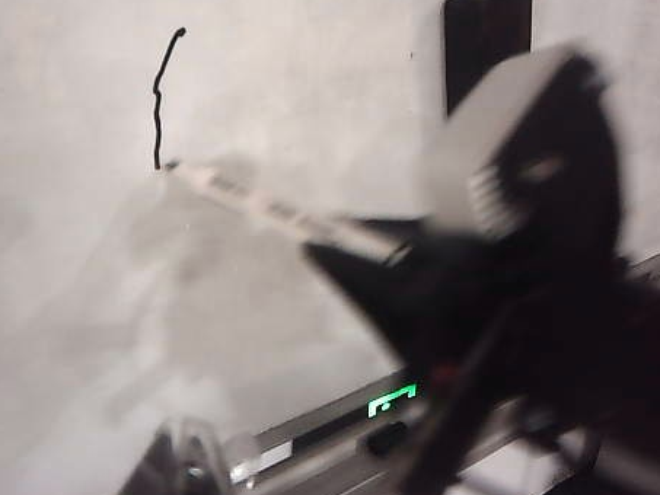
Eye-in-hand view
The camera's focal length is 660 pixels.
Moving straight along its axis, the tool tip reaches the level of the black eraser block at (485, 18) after 13.0 in.
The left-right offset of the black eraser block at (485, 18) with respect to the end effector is 6.0 in right.
